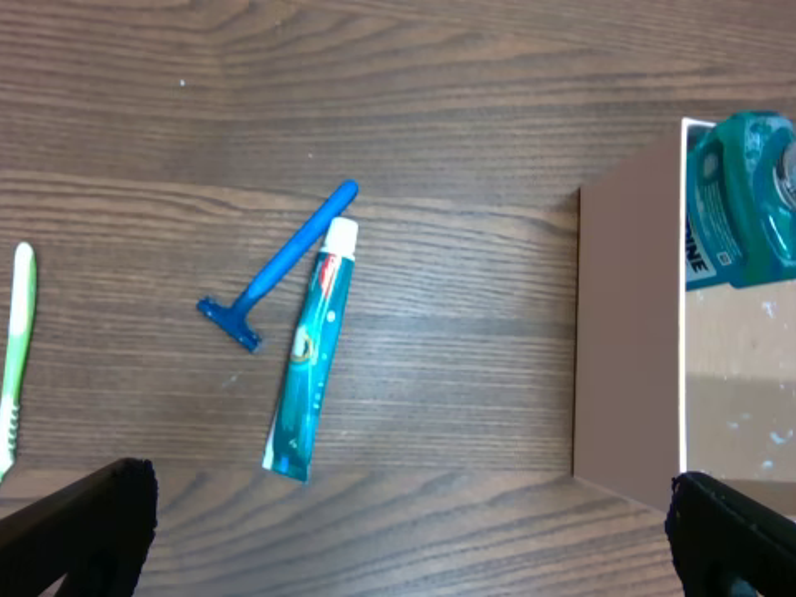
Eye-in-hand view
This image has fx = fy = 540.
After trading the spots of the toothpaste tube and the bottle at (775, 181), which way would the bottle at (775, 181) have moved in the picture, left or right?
Left.

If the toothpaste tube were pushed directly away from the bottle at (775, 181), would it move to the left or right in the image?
Left.

